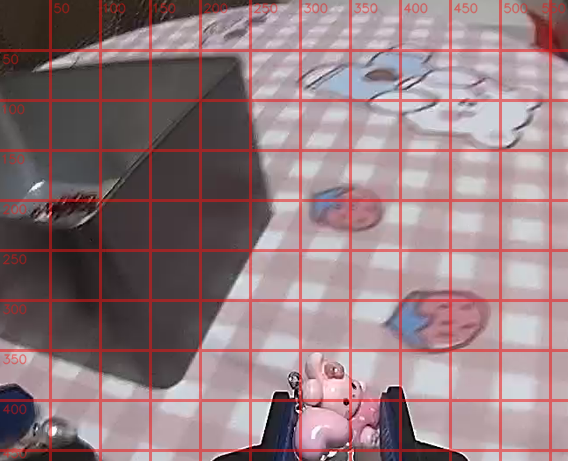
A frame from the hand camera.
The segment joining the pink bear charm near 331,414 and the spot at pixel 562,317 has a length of 0.09 m.
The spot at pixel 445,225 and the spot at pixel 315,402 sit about 0.10 m from each other.
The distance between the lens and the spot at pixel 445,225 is 0.20 m.
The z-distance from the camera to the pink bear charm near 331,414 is 0.12 m.
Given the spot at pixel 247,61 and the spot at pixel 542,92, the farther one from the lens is the spot at pixel 247,61.
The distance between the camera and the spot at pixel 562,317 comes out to 0.16 m.
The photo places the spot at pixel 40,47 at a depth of 0.92 m.
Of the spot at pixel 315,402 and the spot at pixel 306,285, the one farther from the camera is the spot at pixel 306,285.
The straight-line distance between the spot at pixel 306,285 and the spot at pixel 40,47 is 0.95 m.
